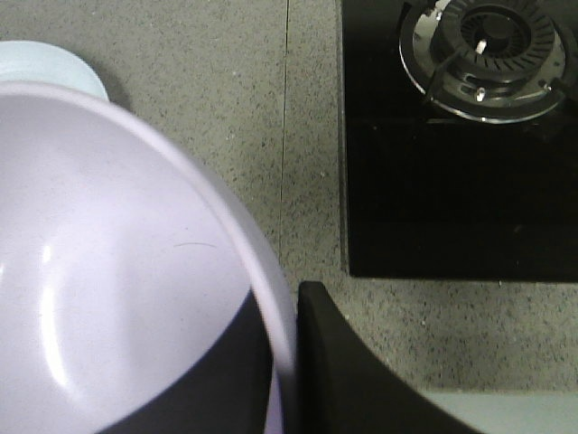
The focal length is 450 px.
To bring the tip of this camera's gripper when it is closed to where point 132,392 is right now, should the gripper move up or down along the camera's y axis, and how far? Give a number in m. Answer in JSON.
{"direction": "down", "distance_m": 0.030}

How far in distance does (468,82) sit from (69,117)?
1.344 feet

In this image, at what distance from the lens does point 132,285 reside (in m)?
0.14

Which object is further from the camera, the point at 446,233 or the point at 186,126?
the point at 186,126

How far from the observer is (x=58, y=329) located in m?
0.15

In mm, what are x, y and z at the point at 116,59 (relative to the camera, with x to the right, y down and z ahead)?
(-186, -156, 486)

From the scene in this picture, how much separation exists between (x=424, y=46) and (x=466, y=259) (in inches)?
9.06

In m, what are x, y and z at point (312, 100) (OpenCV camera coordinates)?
(0.024, -0.104, 0.455)

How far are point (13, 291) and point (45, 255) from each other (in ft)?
0.05

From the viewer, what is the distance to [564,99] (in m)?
0.45

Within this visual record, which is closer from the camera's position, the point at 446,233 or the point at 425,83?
the point at 446,233

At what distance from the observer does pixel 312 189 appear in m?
0.41

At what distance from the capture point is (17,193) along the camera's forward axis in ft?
0.45

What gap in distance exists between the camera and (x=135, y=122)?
102 mm

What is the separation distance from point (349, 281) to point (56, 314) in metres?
0.27

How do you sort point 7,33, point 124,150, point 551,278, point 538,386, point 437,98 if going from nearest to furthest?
point 124,150 → point 538,386 → point 551,278 → point 437,98 → point 7,33

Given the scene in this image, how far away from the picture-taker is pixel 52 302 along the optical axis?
5.89 inches

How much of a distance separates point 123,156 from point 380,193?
1.016 feet

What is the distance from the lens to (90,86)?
0.44 meters

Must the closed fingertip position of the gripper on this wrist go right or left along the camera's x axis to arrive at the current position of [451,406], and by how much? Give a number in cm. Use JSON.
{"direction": "right", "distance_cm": 12.5}

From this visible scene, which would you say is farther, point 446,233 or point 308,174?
point 308,174

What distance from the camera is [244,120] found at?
0.45 m

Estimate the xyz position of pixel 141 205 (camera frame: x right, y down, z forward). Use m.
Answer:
(-0.045, 0.001, 0.137)

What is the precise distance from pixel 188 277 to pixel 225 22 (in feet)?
1.42

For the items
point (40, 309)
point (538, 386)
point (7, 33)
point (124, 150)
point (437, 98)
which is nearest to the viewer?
point (124, 150)

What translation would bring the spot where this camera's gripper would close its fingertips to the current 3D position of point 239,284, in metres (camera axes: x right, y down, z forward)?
(-0.014, -0.006, 0.009)

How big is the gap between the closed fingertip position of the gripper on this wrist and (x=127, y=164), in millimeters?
64
